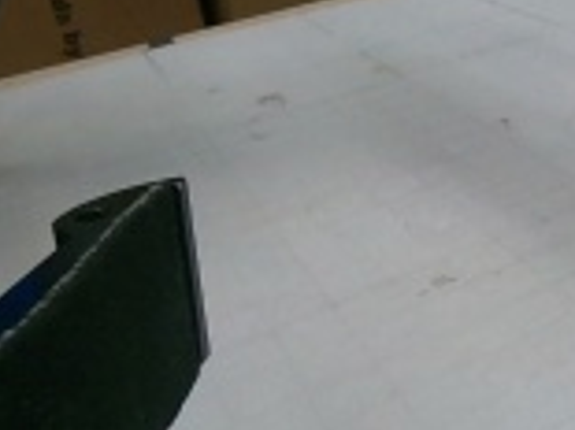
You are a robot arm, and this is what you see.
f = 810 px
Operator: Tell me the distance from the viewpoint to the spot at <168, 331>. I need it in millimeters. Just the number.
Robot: 91
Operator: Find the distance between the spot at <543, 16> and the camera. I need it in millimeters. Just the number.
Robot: 562
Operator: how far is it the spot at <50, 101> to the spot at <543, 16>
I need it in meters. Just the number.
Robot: 0.35
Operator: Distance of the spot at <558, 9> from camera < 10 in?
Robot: no
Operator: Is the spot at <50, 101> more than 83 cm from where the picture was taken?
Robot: no
